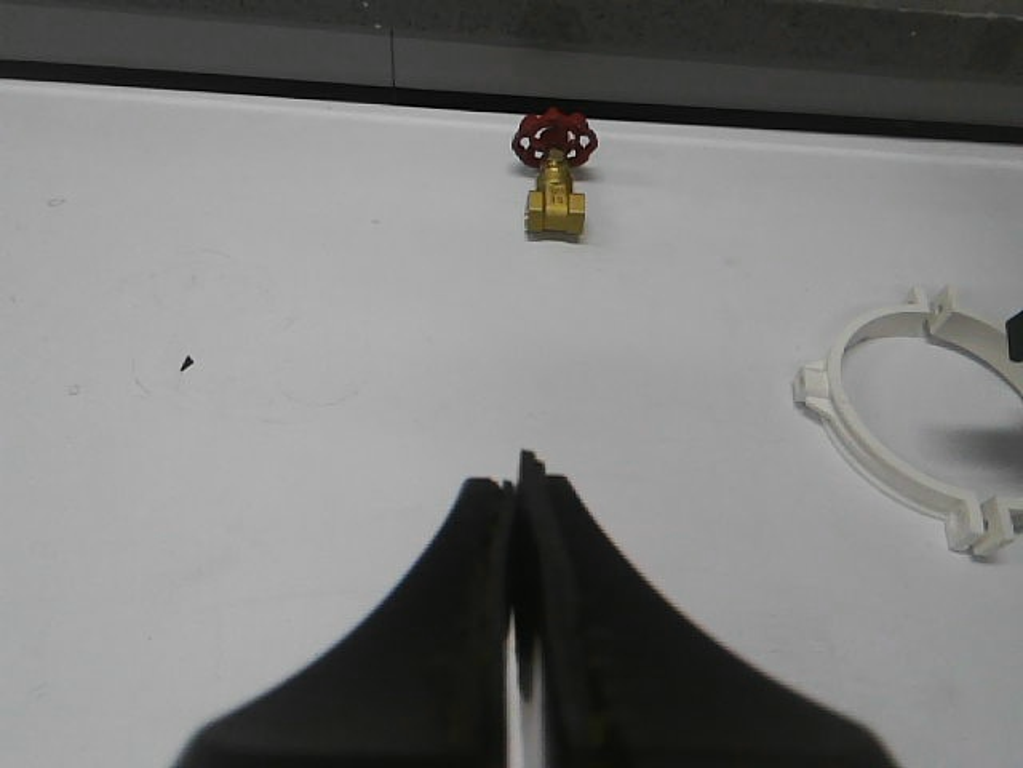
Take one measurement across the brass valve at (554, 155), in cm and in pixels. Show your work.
Actual span ~ 7.4 cm
Endpoints: (551, 230), (556, 108)
Span in the image = sqrt((556 - 551)**2 + (230 - 108)**2) = 122 px
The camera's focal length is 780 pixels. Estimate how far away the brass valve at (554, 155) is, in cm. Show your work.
Depth = focal length * actual span / span in the image = 780 * 7.4 / 122 = 47.3 cm
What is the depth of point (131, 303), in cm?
41.5
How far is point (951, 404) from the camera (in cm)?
41.5
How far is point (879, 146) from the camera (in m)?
0.548
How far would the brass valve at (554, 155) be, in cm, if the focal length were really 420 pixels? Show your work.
Depth = focal length * actual span / span in the image = 420 * 7.4 / 122 = 25.5 cm
